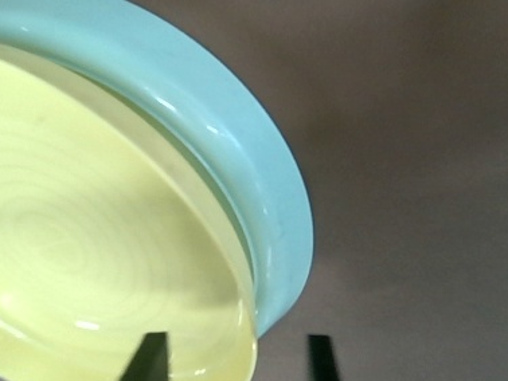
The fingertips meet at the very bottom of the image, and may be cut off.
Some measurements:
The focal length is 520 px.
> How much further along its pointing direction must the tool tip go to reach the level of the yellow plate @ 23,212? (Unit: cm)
I'd say 2.6 centimetres.
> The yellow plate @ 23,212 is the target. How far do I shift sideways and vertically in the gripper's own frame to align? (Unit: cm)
It's 7.8 centimetres to the left and 4.3 centimetres up in the gripper's frame.
